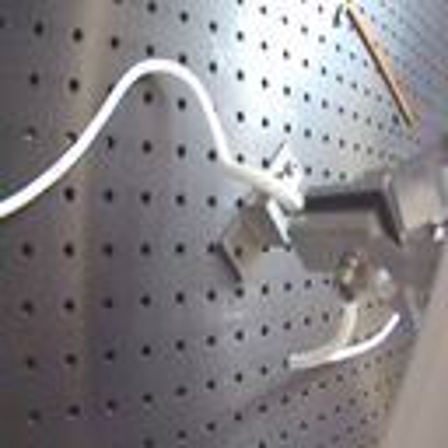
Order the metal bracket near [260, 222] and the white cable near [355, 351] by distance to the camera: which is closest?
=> metal bracket
